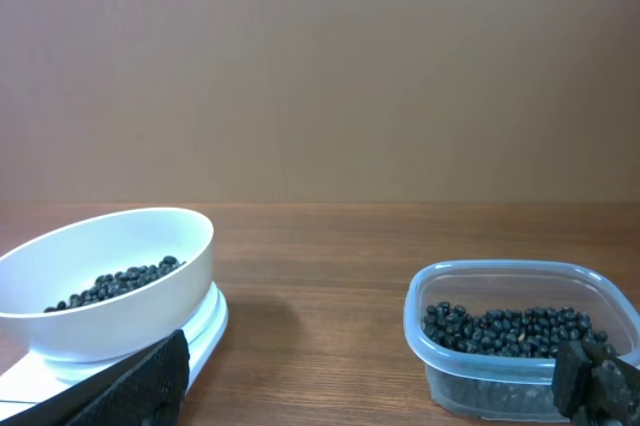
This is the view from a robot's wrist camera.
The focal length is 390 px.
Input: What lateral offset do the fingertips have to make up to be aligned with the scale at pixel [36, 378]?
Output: Left 26.7 cm.
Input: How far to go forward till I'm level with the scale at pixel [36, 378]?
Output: About 14.7 cm.
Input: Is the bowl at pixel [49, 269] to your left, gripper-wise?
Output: Yep.
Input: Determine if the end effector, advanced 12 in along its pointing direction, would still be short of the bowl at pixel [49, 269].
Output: Nope.
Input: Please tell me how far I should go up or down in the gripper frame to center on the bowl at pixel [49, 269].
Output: Down 11.6 cm.
